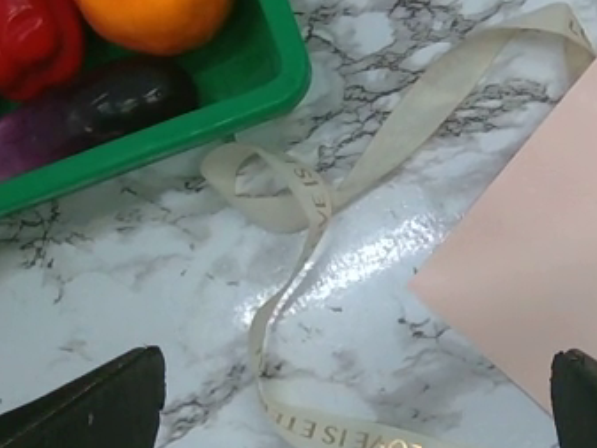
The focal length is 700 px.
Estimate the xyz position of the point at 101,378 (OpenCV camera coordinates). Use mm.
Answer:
(-35, 28, 128)

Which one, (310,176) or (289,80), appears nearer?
(289,80)

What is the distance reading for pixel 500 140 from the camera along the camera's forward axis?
1.109 feet

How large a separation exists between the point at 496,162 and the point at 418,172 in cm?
3.9

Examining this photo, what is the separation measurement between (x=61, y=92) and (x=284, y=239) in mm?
123

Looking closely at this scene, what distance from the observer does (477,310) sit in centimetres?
33.1

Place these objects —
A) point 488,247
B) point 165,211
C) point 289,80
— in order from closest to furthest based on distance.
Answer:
point 289,80 → point 488,247 → point 165,211

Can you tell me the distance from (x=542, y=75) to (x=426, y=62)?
0.06 m

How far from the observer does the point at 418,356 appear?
1.098ft

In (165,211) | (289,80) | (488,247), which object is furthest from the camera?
(165,211)

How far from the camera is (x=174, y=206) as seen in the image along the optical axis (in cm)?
36.5

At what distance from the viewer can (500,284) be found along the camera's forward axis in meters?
0.33

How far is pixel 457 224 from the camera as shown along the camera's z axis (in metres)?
0.34

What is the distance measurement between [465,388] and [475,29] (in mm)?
179

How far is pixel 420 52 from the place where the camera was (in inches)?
13.77

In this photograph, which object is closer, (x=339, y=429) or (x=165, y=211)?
(x=339, y=429)

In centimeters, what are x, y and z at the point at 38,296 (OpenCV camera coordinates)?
(-13.3, 3.8, 37.4)

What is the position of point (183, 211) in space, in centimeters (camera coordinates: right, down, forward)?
(-5.8, -0.6, 36.4)

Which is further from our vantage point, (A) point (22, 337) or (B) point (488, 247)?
(A) point (22, 337)

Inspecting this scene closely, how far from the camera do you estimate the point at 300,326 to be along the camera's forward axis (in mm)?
347

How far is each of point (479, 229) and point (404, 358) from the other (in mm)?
74

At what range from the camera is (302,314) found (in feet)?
1.14
